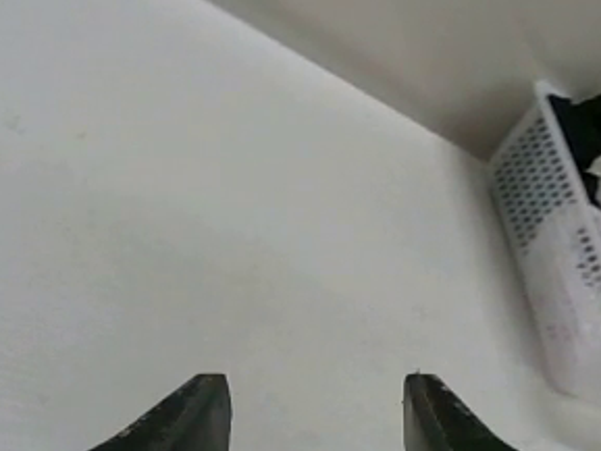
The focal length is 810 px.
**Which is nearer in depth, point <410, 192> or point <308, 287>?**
Point <308, 287>

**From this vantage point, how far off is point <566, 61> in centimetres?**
Around 82.0cm

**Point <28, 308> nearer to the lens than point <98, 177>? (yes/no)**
Yes

